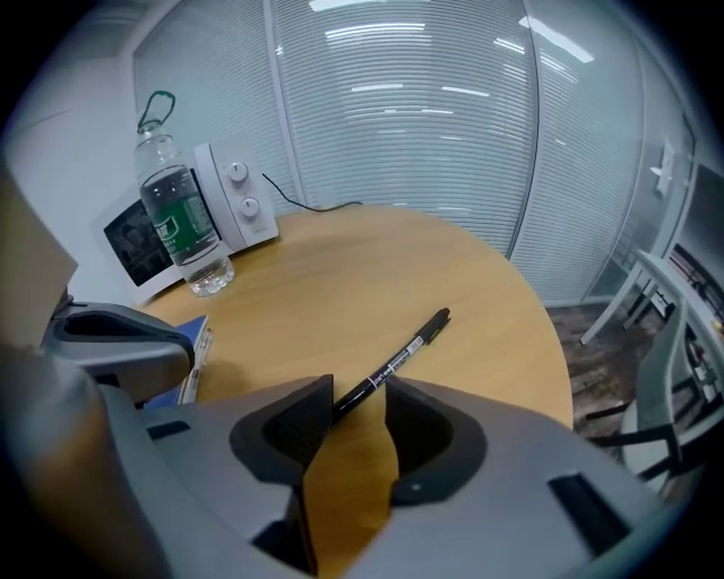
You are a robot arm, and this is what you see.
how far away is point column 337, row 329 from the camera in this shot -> 6.4 in.
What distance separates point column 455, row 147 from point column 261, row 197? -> 28.4 in.
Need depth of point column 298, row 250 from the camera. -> 12.7 in.
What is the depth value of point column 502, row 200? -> 24.0 in.
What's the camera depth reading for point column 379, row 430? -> 3.7 in.
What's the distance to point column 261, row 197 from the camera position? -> 11.9 in.
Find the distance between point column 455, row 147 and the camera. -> 20.2 in.
